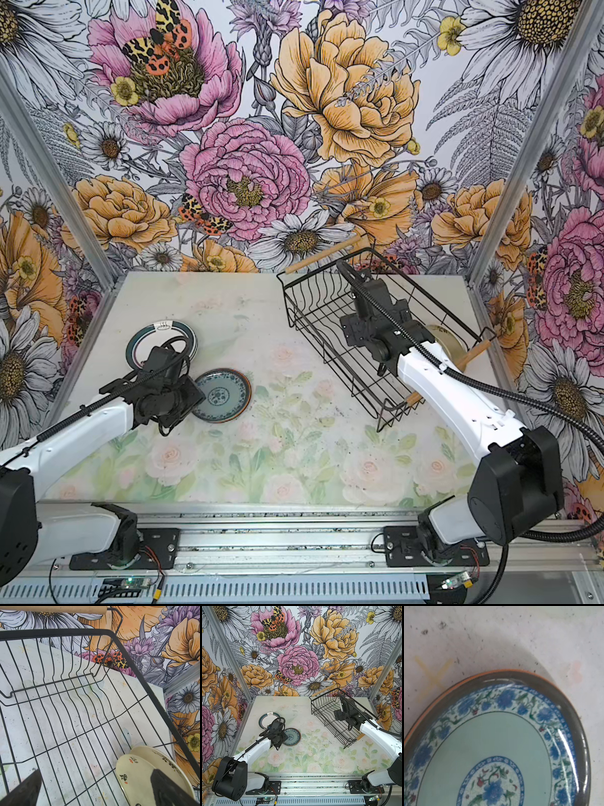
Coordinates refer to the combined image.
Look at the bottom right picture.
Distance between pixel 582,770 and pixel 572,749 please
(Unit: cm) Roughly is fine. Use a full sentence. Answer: As the crow flies, pixel 582,770 to pixel 572,749 is 2 cm.
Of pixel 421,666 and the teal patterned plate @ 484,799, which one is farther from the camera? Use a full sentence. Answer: In this photo, of the teal patterned plate @ 484,799 and pixel 421,666, the more distant one is the teal patterned plate @ 484,799.
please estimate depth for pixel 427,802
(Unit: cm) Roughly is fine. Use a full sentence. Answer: The camera sees pixel 427,802 at a depth of 13 cm.
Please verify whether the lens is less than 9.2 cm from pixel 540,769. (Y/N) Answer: N
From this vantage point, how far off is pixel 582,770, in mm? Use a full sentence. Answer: The estimated depth of pixel 582,770 from the camera is 195 mm.
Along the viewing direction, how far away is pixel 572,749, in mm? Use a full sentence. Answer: The estimated depth of pixel 572,749 from the camera is 189 mm.
